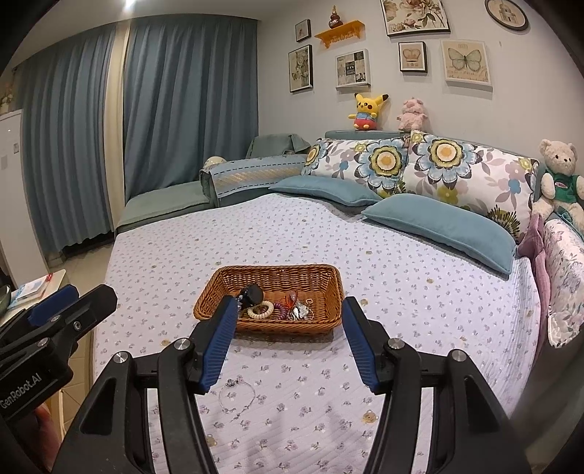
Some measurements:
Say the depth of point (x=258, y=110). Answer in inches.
91.9 inches
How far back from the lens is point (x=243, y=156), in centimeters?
247.2 centimeters
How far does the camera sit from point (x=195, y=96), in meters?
1.877 meters
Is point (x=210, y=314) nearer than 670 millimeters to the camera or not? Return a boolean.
true
